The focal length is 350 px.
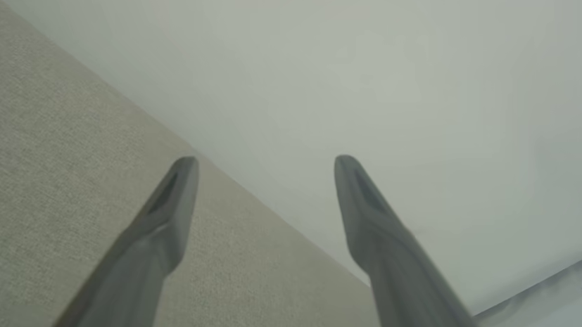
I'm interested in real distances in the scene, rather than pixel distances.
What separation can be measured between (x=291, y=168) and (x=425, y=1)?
398 millimetres

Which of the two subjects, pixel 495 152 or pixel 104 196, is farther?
pixel 495 152

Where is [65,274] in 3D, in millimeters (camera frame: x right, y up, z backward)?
(-144, -71, -216)

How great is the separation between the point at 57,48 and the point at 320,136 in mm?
465

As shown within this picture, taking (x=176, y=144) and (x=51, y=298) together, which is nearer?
(x=51, y=298)

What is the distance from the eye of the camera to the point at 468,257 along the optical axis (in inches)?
39.23

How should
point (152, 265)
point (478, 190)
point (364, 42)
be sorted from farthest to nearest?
1. point (478, 190)
2. point (364, 42)
3. point (152, 265)

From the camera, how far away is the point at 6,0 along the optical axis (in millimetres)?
465

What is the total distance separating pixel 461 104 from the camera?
70.8 cm

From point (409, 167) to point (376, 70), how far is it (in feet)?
0.828

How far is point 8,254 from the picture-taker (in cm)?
19.4

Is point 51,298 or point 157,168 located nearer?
point 51,298

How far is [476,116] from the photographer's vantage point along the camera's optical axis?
2.399 ft

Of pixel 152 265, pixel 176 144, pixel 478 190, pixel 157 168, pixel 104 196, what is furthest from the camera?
pixel 478 190

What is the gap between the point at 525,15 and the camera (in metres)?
0.622

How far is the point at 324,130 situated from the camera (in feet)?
2.254

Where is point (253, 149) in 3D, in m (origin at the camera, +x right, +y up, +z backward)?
(-0.076, 0.029, -0.683)

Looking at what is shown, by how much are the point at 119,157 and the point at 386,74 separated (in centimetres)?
49.6

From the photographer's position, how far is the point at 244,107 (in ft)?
2.063

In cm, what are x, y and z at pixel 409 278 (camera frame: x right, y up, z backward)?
(2.3, -2.2, -6.8)

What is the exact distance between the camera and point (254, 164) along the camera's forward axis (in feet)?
2.306

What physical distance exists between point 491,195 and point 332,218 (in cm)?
40.9

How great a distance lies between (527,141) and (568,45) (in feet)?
0.729
